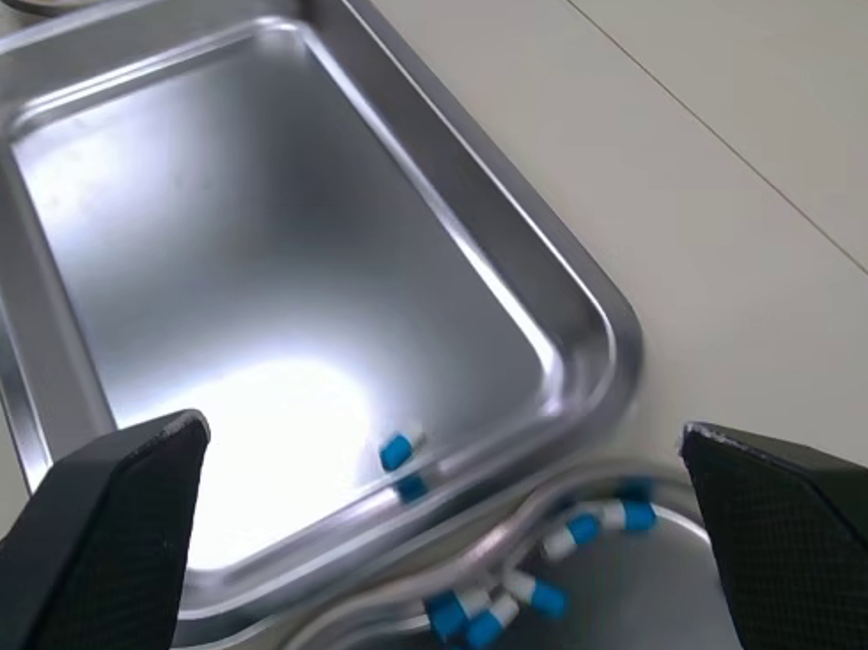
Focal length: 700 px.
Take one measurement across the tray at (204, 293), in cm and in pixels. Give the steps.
Physical size ≈ 21.3 cm
Opposite edges: (6, 412), (479, 129)
Apparent size = sqrt((479 - 6)^2 + (412 - 129)^2) = 551 px
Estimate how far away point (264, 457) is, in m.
0.26
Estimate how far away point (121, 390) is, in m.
0.27
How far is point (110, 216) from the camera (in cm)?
30.9
